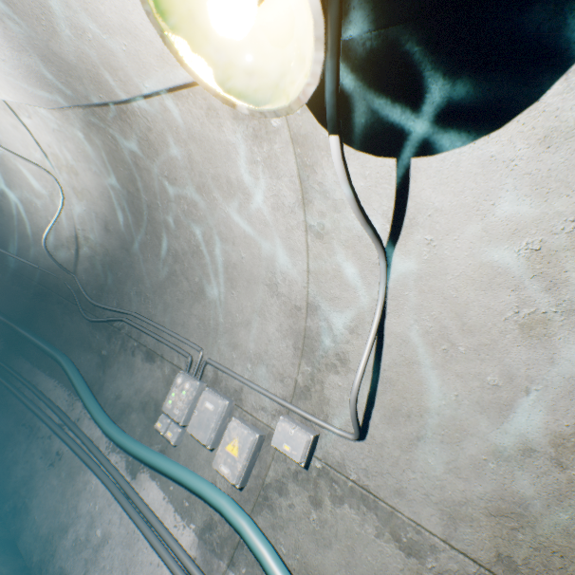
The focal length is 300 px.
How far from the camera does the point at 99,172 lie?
3.32 m

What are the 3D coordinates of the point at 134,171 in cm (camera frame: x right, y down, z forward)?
(-144, -109, 291)

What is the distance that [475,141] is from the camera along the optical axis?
46.3 inches

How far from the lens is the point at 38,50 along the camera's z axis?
2.06m

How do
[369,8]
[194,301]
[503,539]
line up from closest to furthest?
[369,8], [503,539], [194,301]

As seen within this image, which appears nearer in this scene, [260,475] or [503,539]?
[503,539]

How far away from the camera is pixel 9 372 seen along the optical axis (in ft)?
13.1

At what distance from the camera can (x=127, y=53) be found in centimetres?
168

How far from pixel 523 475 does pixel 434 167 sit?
156 cm

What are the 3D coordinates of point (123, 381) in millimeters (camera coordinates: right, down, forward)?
(-1834, 1066, 3435)

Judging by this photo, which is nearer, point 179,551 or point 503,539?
point 503,539

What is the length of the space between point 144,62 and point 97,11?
0.83 ft

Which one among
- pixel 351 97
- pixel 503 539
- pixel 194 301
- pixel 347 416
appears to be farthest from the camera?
pixel 194 301

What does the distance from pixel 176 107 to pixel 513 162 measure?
1.95 metres

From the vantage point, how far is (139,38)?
60.9 inches

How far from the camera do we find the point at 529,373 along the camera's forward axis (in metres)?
1.40

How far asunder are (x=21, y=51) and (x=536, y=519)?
13.6ft

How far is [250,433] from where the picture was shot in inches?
91.1

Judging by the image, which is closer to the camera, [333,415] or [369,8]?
[369,8]

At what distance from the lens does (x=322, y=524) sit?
196cm

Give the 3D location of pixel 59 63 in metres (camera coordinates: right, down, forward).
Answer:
(-1.50, -1.48, 2.07)

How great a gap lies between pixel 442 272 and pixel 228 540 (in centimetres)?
240

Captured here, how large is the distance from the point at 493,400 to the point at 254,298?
1.73 metres
